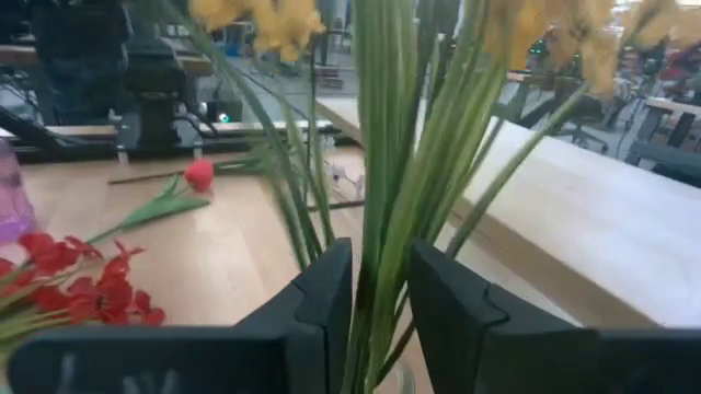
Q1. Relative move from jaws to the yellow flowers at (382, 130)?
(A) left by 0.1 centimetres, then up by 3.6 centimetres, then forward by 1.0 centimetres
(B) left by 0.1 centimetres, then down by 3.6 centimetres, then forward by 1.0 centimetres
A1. (A)

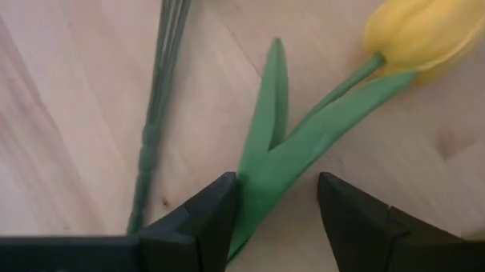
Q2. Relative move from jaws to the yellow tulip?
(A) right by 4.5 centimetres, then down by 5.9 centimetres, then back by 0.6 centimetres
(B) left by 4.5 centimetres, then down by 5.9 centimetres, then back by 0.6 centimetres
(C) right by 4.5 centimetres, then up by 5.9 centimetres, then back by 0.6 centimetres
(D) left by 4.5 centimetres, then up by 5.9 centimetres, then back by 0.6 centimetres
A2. (C)

